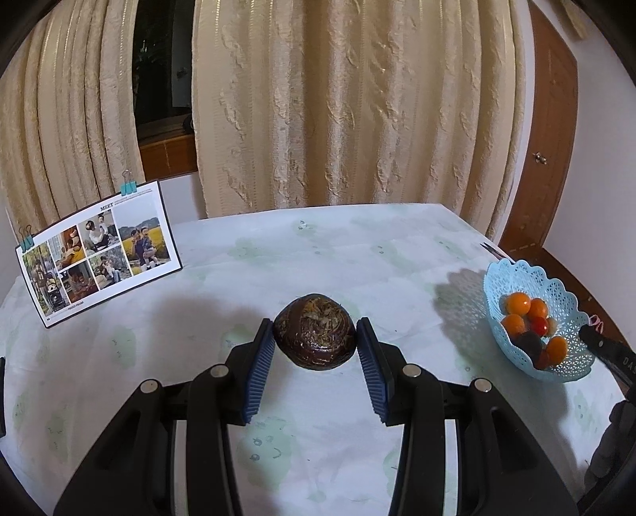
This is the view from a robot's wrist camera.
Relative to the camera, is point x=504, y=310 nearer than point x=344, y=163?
yes
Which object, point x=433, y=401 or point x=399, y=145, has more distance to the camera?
point x=399, y=145
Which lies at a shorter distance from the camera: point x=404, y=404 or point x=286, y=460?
point x=404, y=404
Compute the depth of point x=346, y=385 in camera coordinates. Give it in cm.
20.4 centimeters
